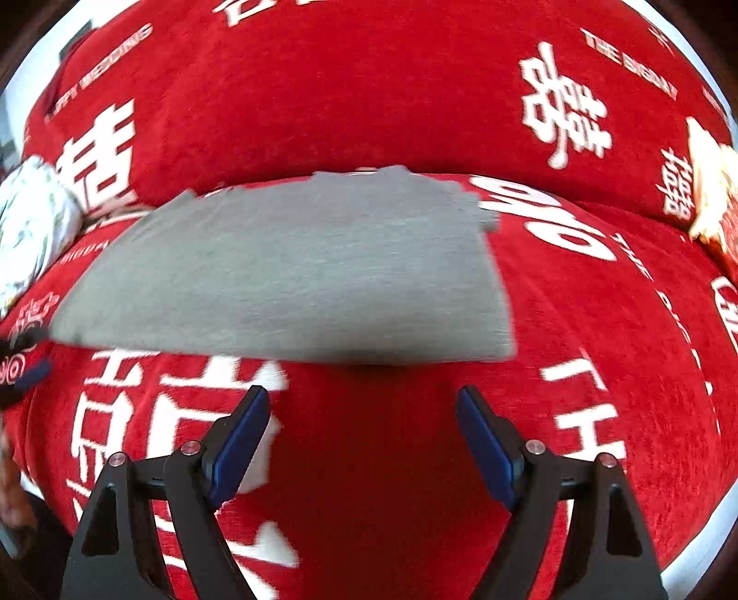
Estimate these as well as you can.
[request] Compute the depth of pixel (507, 450) in camera coordinates.
[reply] 2.7 inches
[request] Work out how far the sofa at (577, 323) is from the camera's viewpoint.
[reply] 6.0 inches
[request] Of pixel (422, 180) and pixel (353, 393), is the latter farther from the camera?
[reply] no
[request] Say which is more distant from the camera: pixel (486, 234) or pixel (241, 380).
[reply] pixel (486, 234)
[request] How distant is pixel (551, 370) from pixel (148, 156)?
[reply] 24.1 inches
[request] How far is pixel (551, 370) from me, looking through this camera?
[reply] 5.2 inches
[request] So is pixel (148, 156) further from the camera than 27 inches, would you say?
[reply] no
[request] Estimate how far pixel (507, 450) lies from the sofa at (577, 323) in the physical scene.
[reply] 5.3 inches
